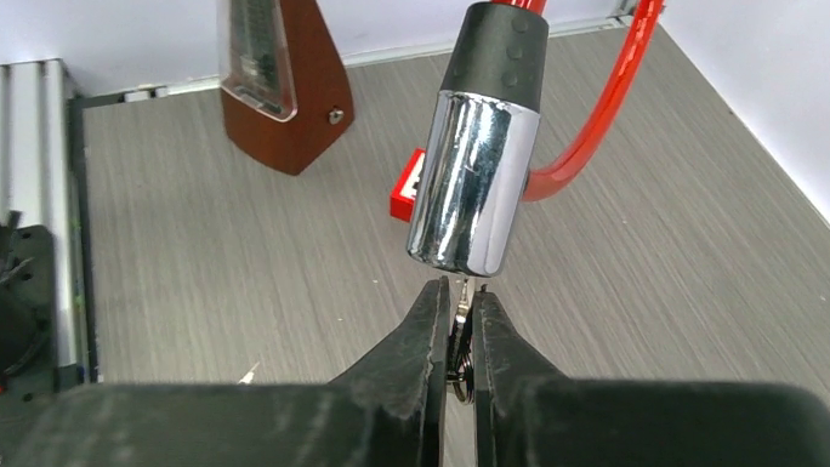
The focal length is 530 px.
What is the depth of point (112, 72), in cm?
57.3
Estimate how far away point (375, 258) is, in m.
0.474
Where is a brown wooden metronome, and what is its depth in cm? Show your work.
Position in the image: (285, 91)
Edge pixels: (220, 61), (339, 59)
Size in pixels = √((339 − 220)² + (61 − 59)²) = 119 px
True size ≈ 10.1 cm
Distance from the camera = focal length × true size / size in pixels = 530 × 10.1 / 119 = 45.0 cm
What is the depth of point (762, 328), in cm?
49.5
